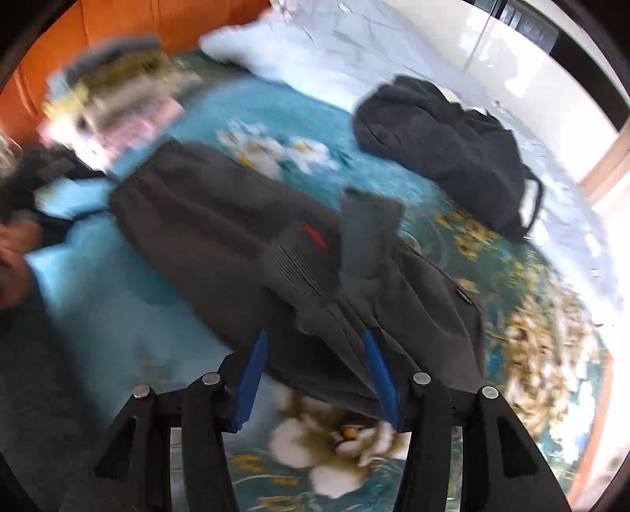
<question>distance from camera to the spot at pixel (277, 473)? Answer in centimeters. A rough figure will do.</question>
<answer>17 cm</answer>
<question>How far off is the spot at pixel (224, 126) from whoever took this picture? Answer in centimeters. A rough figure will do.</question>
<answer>38 cm</answer>
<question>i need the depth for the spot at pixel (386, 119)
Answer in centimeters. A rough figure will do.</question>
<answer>38 cm</answer>
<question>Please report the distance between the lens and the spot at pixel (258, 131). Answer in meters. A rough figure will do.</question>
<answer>0.38 m</answer>
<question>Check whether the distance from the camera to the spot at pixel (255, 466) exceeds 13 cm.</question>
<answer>yes</answer>
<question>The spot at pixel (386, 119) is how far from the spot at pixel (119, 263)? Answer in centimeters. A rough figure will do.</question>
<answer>50 cm</answer>
